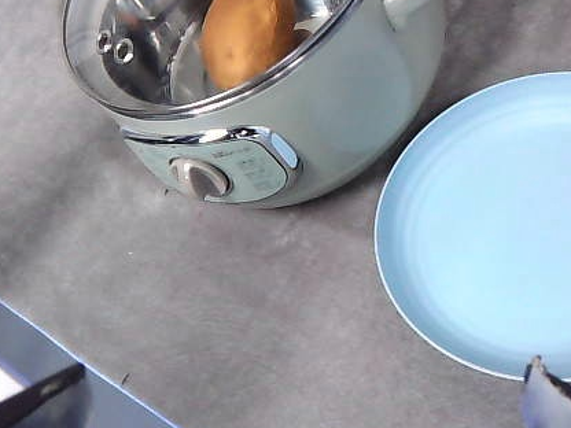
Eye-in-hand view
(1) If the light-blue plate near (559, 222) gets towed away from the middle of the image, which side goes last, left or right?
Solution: Left.
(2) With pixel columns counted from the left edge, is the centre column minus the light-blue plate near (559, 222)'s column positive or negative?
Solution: Negative.
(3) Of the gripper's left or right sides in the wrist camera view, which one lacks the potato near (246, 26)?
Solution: Right.
